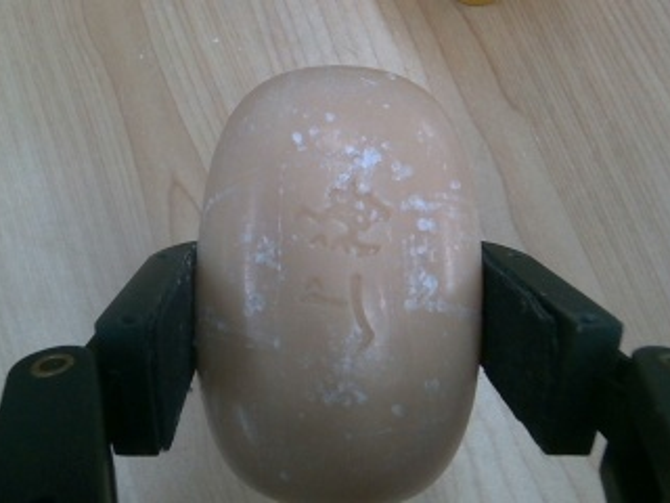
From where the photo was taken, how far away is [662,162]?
175 millimetres

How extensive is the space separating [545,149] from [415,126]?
0.11 m

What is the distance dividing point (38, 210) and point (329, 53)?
0.12m

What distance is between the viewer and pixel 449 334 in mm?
75

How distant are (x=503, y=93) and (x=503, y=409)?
0.375 ft

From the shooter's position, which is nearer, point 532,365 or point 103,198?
point 532,365

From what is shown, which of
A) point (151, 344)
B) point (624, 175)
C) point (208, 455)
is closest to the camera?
point (151, 344)

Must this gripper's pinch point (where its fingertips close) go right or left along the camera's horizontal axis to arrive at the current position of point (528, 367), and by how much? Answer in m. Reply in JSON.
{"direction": "right", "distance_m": 0.032}

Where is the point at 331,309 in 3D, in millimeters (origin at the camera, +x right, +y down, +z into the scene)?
(-1, 9, 70)

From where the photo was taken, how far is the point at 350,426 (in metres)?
0.07

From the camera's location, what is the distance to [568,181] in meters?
0.17

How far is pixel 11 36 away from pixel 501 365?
20.7 centimetres

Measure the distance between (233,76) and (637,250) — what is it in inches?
6.31

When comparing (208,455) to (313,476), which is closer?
(313,476)

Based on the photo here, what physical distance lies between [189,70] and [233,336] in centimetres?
13.4

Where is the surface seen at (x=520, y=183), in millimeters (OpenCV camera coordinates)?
(67, -25, 171)

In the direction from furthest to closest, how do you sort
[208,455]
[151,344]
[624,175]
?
[624,175] > [208,455] > [151,344]

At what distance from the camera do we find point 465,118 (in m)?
0.17

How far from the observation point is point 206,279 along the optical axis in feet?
0.26

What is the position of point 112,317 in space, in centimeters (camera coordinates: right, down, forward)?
(-3.3, 1.0, 6.5)

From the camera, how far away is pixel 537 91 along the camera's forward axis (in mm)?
176

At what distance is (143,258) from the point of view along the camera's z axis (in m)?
0.16

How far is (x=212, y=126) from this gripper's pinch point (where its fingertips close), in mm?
89

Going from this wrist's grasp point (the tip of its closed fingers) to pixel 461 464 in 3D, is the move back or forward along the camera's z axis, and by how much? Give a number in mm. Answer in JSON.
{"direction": "forward", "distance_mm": 45}

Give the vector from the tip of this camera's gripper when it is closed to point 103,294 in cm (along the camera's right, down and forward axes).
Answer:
(-8.3, 0.9, 4.5)

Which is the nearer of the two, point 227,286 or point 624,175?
point 227,286

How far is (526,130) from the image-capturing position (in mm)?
173
